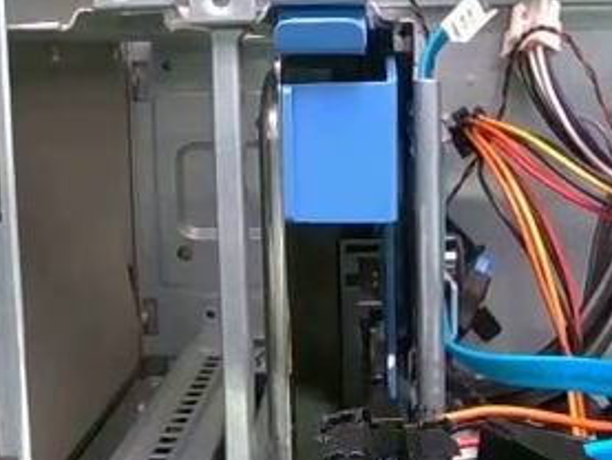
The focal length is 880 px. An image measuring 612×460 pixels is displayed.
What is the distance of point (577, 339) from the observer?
0.826 ft

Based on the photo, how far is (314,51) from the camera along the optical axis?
0.517 feet

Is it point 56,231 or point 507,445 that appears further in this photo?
point 56,231

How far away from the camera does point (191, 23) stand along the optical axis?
16.3 cm

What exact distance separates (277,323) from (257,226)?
2.0 cm

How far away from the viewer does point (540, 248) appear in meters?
0.256

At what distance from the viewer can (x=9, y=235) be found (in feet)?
0.534

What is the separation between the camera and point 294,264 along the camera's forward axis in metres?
0.174

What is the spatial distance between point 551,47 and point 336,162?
0.150m

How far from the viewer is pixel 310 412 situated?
0.590ft

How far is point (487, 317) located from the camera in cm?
32.2

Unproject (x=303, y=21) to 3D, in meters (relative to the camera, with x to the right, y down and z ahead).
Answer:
(0.000, -0.038, 0.155)

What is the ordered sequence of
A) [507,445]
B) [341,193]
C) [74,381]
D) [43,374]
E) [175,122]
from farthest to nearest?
[175,122] → [74,381] → [43,374] → [341,193] → [507,445]

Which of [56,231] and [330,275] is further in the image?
[56,231]

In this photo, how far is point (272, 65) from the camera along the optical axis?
16.8cm

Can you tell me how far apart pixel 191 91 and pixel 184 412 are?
116mm

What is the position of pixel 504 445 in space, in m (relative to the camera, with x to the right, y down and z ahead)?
(0.030, 0.032, 0.133)

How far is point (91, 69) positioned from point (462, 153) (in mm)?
122

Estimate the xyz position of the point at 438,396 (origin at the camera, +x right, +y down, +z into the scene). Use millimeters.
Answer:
(27, 34, 182)

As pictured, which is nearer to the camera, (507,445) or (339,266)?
(507,445)

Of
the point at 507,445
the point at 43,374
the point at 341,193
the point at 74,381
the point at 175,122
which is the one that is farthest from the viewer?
the point at 175,122

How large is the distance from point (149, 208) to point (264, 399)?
0.162 meters

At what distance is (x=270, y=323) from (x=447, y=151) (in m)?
0.149
